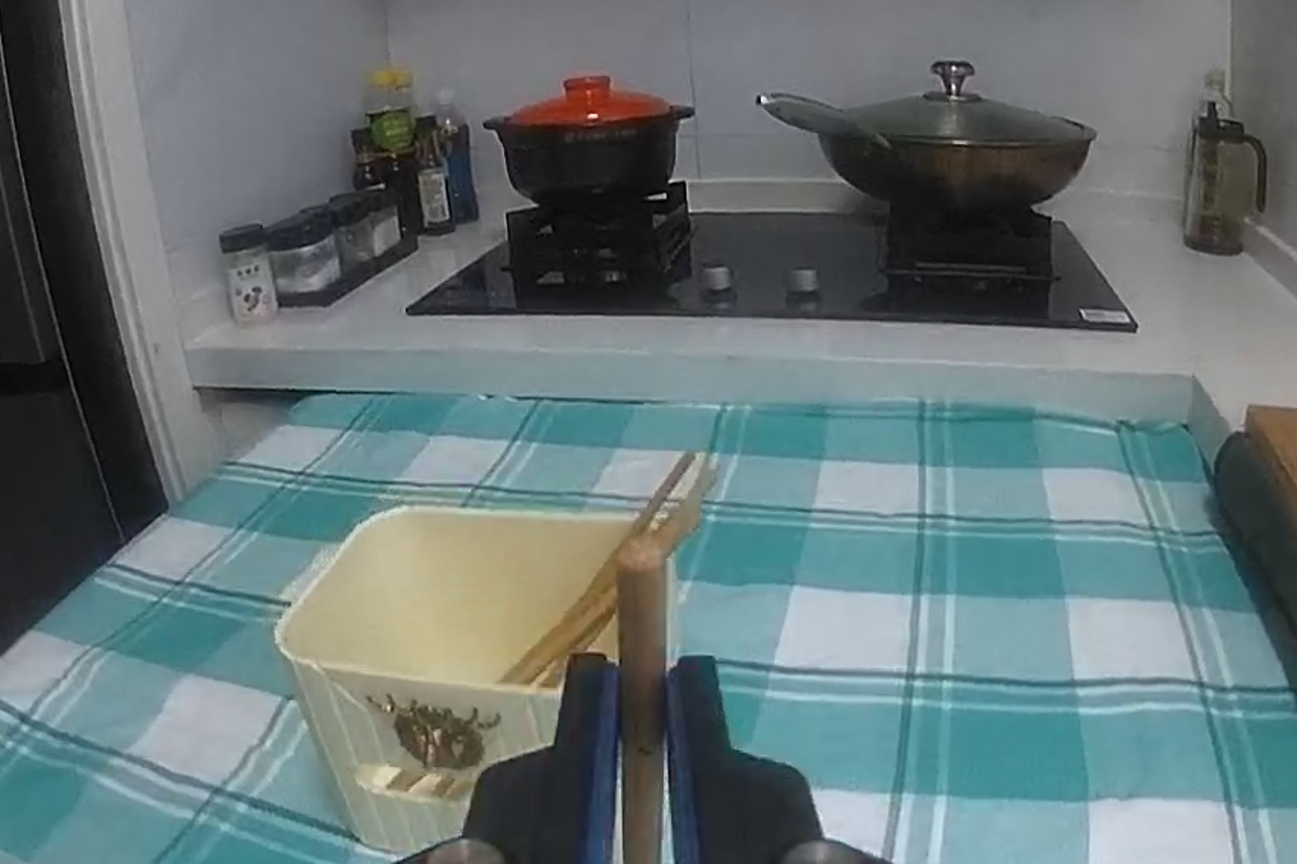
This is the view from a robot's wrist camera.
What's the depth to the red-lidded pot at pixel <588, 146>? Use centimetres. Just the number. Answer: 100.5
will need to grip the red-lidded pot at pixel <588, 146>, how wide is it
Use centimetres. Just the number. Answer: 20.2
